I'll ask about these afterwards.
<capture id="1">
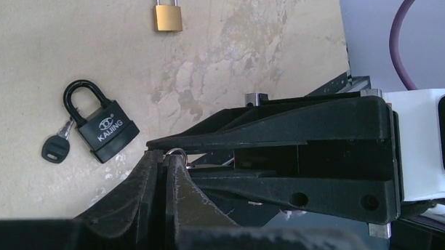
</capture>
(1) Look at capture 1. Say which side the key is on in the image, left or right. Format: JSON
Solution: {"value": "left"}
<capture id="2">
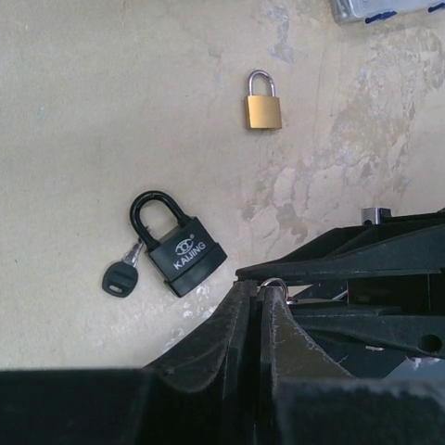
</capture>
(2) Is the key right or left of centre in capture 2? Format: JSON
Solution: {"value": "left"}
